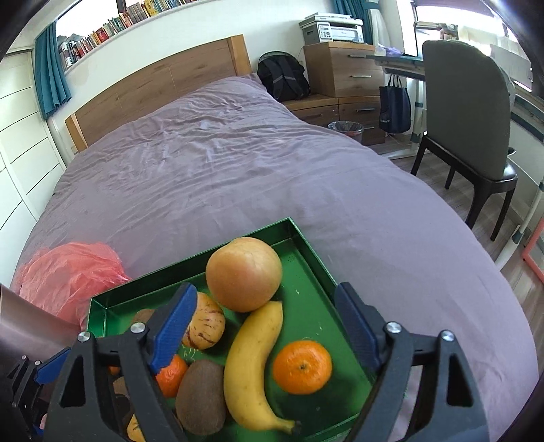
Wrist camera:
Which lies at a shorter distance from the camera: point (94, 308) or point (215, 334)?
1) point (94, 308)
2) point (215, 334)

2) point (215, 334)

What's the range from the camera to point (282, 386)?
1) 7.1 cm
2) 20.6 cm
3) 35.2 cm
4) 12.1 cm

4) 12.1 cm

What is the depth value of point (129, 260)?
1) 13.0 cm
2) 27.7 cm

2) 27.7 cm

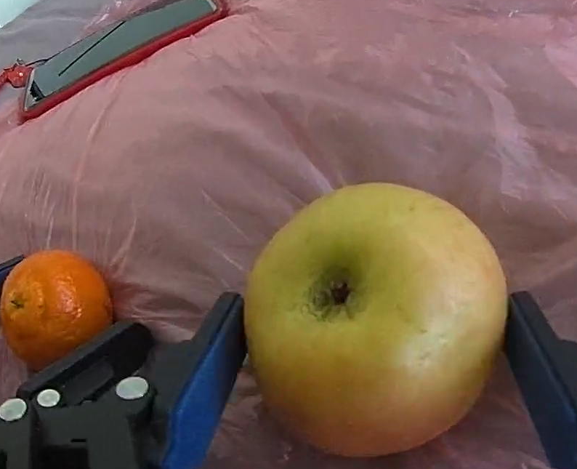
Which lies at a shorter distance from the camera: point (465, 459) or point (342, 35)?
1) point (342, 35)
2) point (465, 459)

2) point (465, 459)

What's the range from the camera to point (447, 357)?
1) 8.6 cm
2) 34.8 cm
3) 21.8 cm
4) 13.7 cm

1) 8.6 cm

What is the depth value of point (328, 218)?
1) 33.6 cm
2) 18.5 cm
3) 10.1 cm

3) 10.1 cm

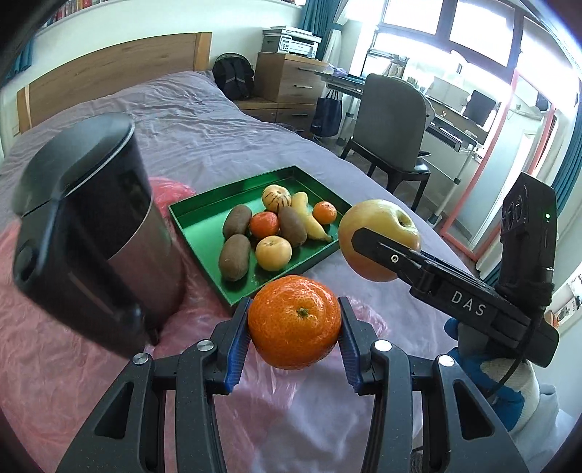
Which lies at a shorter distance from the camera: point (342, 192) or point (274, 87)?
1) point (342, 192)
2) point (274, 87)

1) point (342, 192)

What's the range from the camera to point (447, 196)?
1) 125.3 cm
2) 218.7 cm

1) 125.3 cm

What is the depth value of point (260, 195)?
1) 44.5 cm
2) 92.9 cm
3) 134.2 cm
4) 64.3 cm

1) 44.5 cm

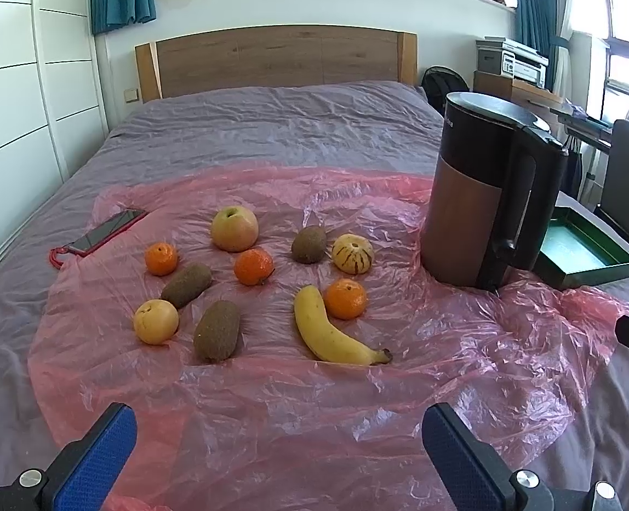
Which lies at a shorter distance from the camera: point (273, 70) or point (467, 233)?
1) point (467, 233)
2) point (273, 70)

1) point (467, 233)

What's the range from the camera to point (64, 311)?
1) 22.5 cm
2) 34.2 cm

2) 34.2 cm

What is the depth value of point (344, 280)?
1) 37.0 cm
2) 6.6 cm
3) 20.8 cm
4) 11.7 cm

1) 37.0 cm

